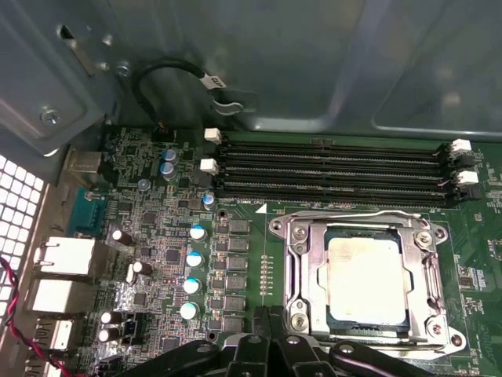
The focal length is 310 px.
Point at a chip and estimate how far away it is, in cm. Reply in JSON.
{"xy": [234, 302], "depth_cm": 16.1}
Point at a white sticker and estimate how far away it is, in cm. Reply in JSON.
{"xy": [212, 82], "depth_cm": 16.6}
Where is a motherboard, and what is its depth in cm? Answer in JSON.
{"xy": [201, 259], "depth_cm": 16.8}
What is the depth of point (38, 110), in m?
0.124
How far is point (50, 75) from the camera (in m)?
0.118
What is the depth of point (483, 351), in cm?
15.9
